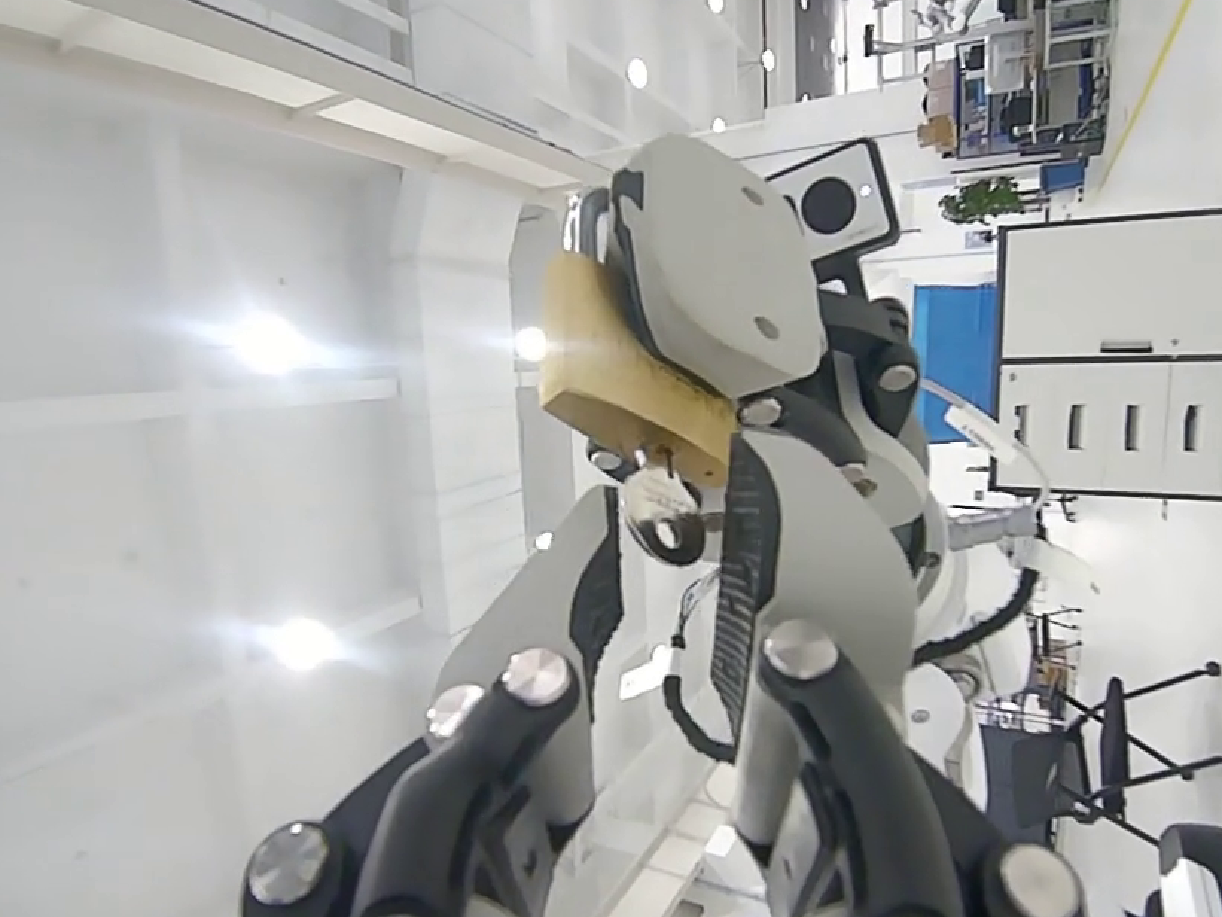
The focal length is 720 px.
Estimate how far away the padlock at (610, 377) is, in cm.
16.0
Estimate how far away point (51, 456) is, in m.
2.605
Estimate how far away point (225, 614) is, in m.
3.266
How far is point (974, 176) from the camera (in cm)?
610.9
